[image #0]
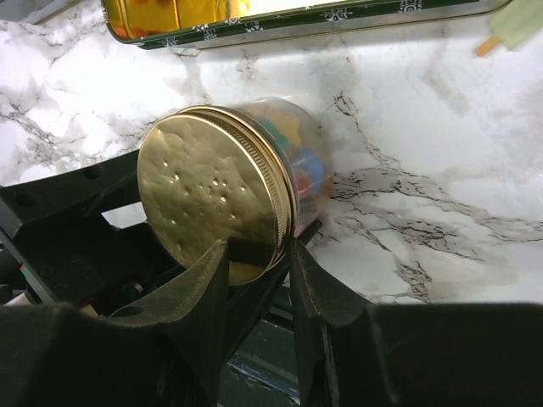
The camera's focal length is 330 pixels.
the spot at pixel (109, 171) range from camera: 17.9 centimeters
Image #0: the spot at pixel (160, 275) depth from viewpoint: 19.6 centimeters
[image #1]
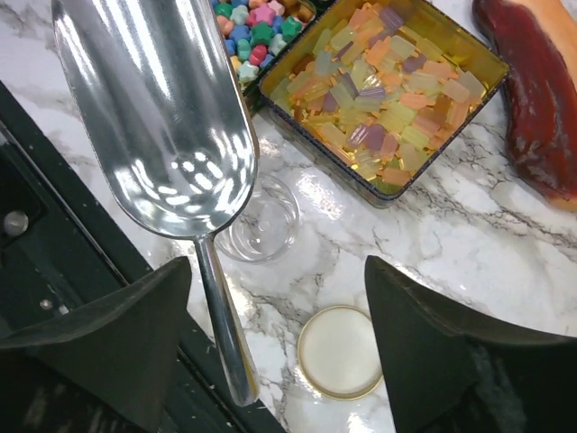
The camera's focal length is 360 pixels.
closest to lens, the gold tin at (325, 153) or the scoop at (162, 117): The scoop
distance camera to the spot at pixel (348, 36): 37.4 centimeters
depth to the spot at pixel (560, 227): 33.5 centimeters
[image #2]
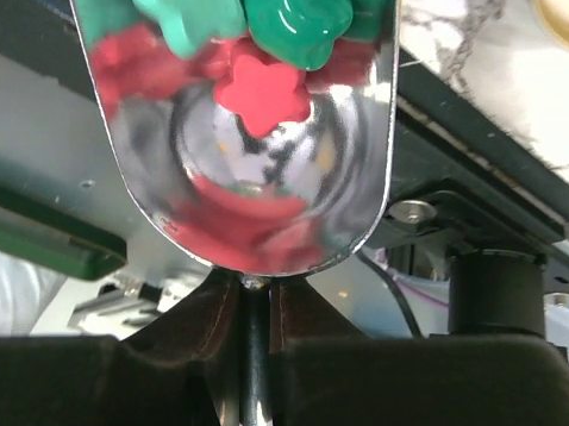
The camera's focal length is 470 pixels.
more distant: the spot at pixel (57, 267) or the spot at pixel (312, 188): The spot at pixel (57, 267)
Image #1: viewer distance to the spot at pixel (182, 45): 11.9 centimeters
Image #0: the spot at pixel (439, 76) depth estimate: 14.4 centimeters
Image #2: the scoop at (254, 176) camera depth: 9.7 centimeters
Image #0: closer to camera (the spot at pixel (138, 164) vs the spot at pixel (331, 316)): The spot at pixel (331, 316)
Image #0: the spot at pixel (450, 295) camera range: 17.5 centimeters
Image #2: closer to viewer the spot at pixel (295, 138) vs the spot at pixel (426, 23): The spot at pixel (295, 138)
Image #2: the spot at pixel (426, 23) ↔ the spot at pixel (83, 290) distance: 82.6 centimeters
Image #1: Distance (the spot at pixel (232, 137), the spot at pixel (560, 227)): 35.0 centimeters
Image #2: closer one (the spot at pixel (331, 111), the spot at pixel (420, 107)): The spot at pixel (331, 111)
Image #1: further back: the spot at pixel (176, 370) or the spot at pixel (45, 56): The spot at pixel (45, 56)
